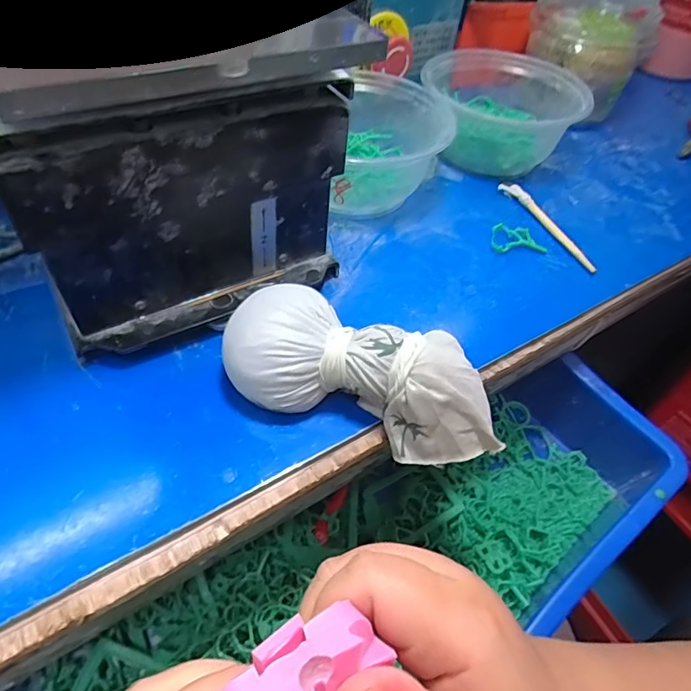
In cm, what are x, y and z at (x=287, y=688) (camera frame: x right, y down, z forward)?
(-1.4, 8.6, 12.3)

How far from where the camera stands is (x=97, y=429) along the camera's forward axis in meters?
0.241

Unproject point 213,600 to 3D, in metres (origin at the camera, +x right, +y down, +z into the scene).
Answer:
(-0.082, 0.158, 0.302)

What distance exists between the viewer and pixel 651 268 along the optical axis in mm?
354

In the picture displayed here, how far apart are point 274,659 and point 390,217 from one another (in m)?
0.306

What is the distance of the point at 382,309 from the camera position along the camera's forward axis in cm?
30.7

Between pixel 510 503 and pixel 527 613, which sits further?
pixel 510 503

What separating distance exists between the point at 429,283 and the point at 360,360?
0.115 m

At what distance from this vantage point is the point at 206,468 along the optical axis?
0.233 metres

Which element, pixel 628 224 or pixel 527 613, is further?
pixel 628 224

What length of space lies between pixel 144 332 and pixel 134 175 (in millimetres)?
87

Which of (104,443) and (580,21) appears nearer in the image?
(104,443)

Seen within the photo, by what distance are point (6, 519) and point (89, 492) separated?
33mm

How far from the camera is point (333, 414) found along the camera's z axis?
0.843ft

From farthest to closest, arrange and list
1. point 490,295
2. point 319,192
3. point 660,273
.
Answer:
point 660,273 > point 490,295 > point 319,192

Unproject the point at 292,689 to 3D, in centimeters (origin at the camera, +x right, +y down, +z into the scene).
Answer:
(-1.3, 8.6, 12.2)

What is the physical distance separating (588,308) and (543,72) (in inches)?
9.41

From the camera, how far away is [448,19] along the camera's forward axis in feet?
1.396

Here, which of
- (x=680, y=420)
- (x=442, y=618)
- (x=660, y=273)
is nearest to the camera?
(x=442, y=618)

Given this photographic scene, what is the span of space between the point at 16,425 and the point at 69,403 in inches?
0.96

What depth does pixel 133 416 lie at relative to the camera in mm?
247

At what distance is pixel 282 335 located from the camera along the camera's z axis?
8.95 inches

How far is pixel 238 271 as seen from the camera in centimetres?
28.2
